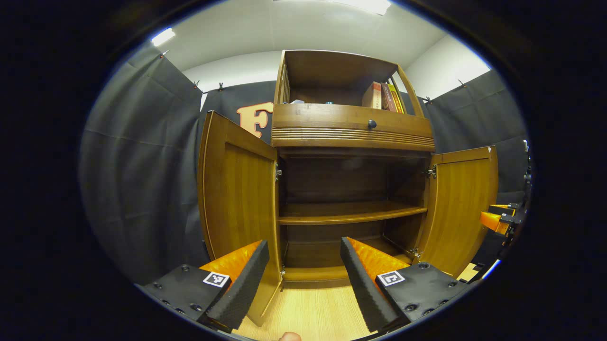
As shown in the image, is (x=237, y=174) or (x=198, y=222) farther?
(x=198, y=222)

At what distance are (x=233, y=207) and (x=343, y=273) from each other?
544 millimetres

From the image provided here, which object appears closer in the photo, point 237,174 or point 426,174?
point 237,174

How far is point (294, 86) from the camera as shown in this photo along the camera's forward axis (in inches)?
30.71

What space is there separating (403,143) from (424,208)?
290mm

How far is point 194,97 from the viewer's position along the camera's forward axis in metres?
0.794

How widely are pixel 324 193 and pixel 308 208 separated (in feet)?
0.569

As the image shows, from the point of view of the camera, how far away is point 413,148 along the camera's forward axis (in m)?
0.398

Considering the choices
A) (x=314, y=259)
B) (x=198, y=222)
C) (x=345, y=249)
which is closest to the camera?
(x=345, y=249)

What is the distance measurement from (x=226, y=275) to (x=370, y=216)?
0.456m

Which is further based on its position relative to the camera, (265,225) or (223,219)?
(265,225)

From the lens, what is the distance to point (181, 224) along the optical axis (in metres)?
0.632

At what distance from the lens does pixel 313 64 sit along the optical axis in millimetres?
584

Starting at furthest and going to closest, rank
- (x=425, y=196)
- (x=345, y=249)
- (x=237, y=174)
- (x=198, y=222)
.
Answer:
(x=198, y=222)
(x=425, y=196)
(x=237, y=174)
(x=345, y=249)

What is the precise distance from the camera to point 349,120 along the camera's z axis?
406 mm

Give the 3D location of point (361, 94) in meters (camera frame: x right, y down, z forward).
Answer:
(0.372, -0.562, 0.782)

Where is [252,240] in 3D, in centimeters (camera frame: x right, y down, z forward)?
(-9.7, 15.0, 25.8)

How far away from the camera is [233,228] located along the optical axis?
19.7cm

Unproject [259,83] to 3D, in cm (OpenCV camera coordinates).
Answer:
(-34.8, -82.6, 100.3)

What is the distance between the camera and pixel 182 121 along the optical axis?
2.294 feet

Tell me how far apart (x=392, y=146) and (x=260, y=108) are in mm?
895

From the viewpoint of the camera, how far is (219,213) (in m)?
0.164

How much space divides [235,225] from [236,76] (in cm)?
156.4
